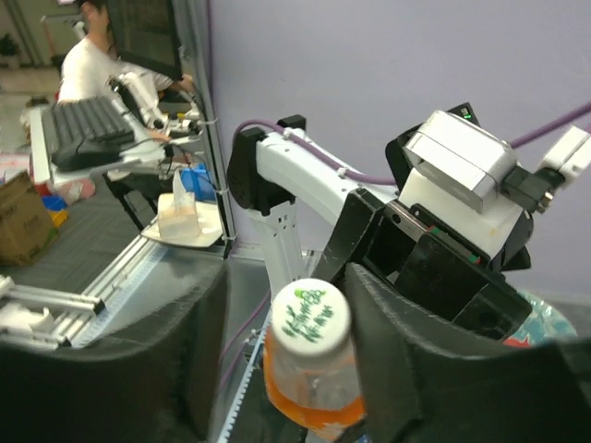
If I wanted my jaws lined up with the white cap at (310, 314), how far would I slide sideways (millimeters)? Answer: right: 8 mm
Guess how far the white cap at (310, 314) is from the lens. (in millimeters) Answer: 131 mm
Figure out the distance from the fingertips to the orange-liquid bottle at (310, 373). (in millimeters) Answer: 40 mm
